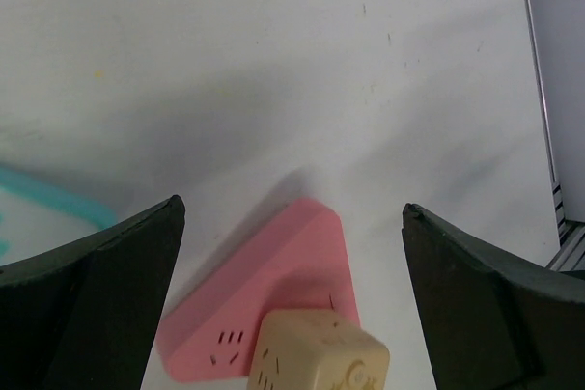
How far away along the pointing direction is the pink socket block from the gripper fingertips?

1.9 centimeters

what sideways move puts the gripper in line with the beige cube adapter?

Right by 0.8 centimeters

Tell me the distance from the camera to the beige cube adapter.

19.0 centimeters

